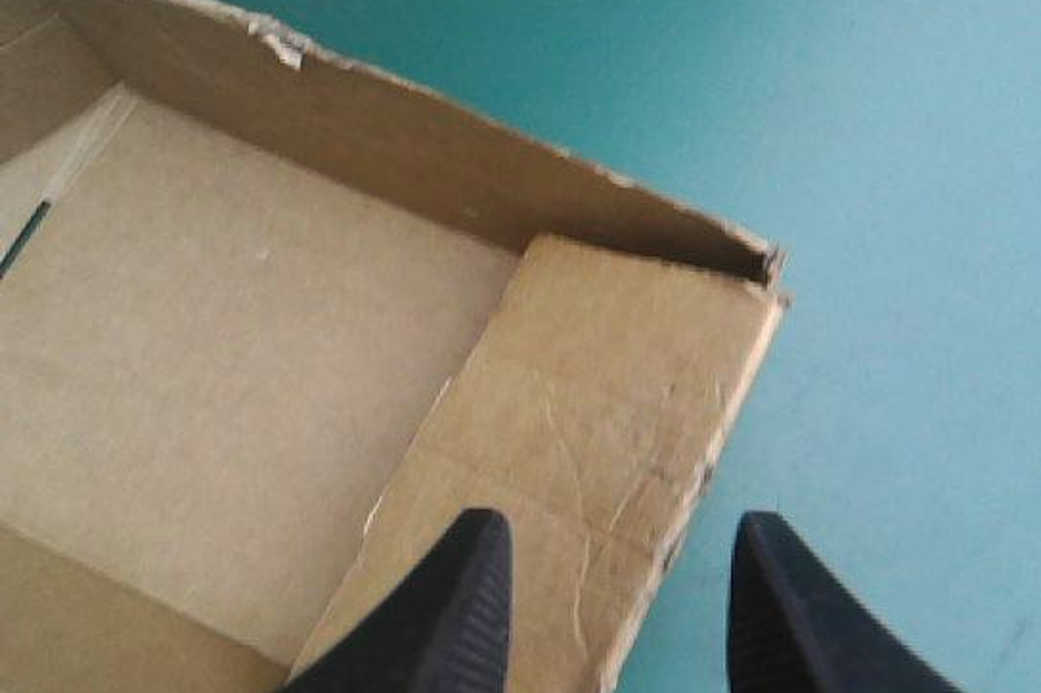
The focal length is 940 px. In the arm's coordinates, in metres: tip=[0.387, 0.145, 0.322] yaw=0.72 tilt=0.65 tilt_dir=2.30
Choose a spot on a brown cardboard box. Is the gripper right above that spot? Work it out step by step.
Brown cardboard box: pixel (320, 314)
Where the gripper would land: (615, 591)
Offset right in the picture ~ -0.112 m
Offset up in the picture ~ 0.100 m
Picture right, in the arm's axes = (cos(yaw), sin(yaw)) = (cos(0.72), sin(0.72)) = (0.752, 0.659)
Picture up, in the arm's axes = (-sin(yaw), cos(yaw)) = (-0.659, 0.752)
Move = offset right * picture right + offset up * picture up = -0.112 * (0.752, 0.659) + 0.100 * (-0.659, 0.752) = (-0.150, 0.001) m
Target = tip + move = (0.387, 0.145) + (-0.150, 0.001) = (0.237, 0.146) m
Length of the move = sqrt((-0.150)**2 + 0.001**2) = 0.150 m
Lined up (within 0.02 m)? 0.150 >= 0.02, so no
